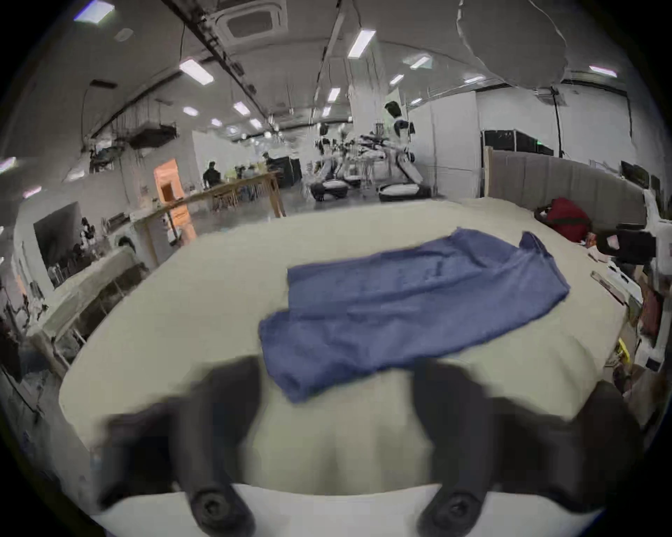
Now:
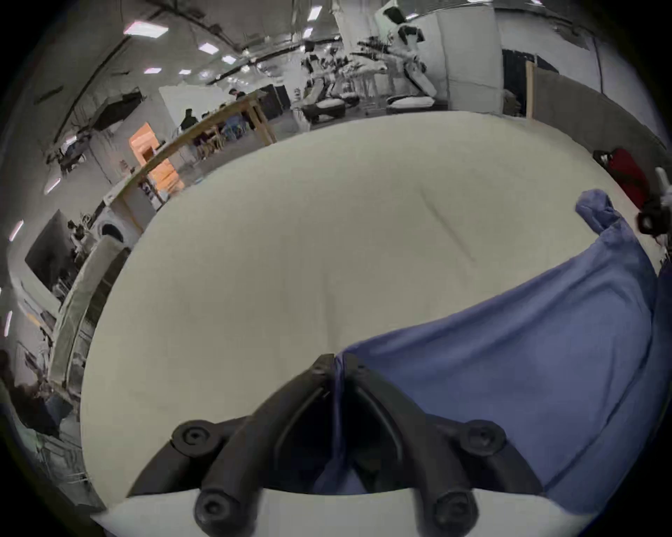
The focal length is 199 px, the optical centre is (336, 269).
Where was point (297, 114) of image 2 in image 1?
[306, 191]
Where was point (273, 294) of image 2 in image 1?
[277, 284]
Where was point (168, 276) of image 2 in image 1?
[205, 277]
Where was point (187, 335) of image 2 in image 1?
[221, 300]
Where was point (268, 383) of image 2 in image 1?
[267, 312]
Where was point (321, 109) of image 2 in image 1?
[326, 188]
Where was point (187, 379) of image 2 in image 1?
[217, 316]
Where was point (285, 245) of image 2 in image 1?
[286, 268]
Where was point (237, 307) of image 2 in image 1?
[256, 289]
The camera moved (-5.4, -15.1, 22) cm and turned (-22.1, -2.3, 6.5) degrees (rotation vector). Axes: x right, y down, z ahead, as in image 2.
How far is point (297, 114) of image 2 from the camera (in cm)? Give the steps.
In image 1: (306, 191)
Lens distortion: too large to triangulate
Depth by eye ≈ 269.0 cm
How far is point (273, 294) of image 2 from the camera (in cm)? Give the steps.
In image 1: (277, 284)
Lens distortion: small
With the camera's turn undone = (277, 284) rotated by (22.1, 2.3, -6.5) degrees = (281, 212)
Shift in y = 212 − 294 = -82 px
Pixels from centre = 212 − 269 = -57 px
Depth = (focal length × move down − pixels from centre × move ahead) ÷ shift = (199 × (-15.1) − (-57) × 22) ÷ (-82) = (-3004.9 − (-1254)) ÷ (-82) = -1750.9 ÷ (-82) = 21.4 cm
